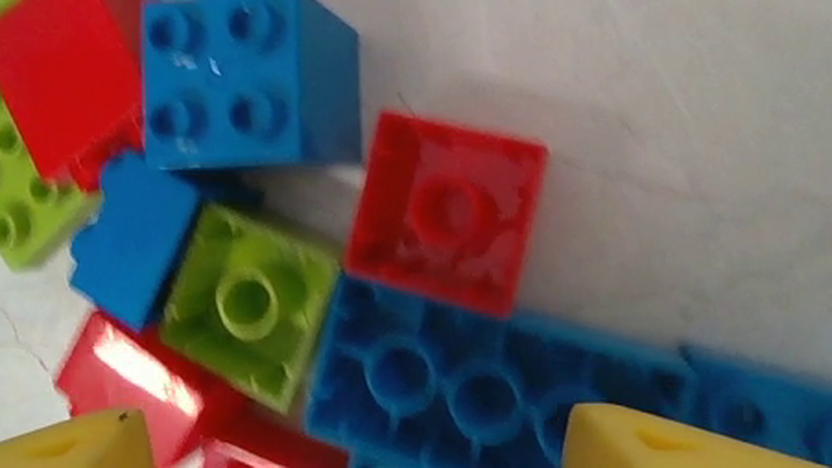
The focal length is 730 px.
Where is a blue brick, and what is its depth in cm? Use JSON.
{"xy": [251, 72], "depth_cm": 12.9}
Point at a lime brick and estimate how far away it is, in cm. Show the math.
Position in the image: (251, 290)
Endpoints: (221, 375), (277, 229)
Size in the image = sqrt((277 - 221)^2 + (375 - 229)^2) = 156 px
True size ≈ 3.2 cm
Distance from the camera = focal length * true size / size in the image = 730 * 3.2 / 156 = 15.0 cm
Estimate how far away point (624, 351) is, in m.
0.123
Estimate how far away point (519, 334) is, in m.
0.132
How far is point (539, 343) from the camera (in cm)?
13.1
